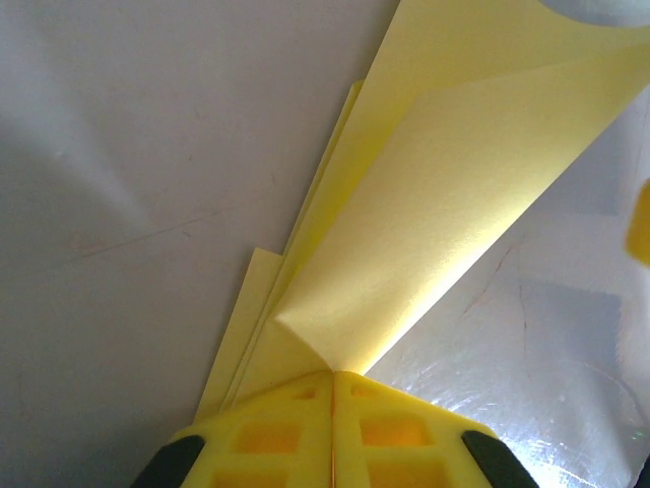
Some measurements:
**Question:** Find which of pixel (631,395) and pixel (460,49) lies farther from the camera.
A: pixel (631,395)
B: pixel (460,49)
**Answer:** A

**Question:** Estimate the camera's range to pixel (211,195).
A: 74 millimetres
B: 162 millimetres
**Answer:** A

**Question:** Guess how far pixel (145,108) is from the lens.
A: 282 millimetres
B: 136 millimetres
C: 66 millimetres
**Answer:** C

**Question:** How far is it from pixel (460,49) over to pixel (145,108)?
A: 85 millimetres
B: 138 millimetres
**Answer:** A

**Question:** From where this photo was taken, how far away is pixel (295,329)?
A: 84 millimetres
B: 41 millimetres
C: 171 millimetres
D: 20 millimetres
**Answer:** A

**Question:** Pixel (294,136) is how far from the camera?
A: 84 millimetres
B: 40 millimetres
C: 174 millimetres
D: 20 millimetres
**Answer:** A

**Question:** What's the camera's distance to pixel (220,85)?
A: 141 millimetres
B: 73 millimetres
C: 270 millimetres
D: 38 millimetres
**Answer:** B

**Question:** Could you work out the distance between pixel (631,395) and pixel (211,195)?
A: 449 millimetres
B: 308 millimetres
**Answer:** B

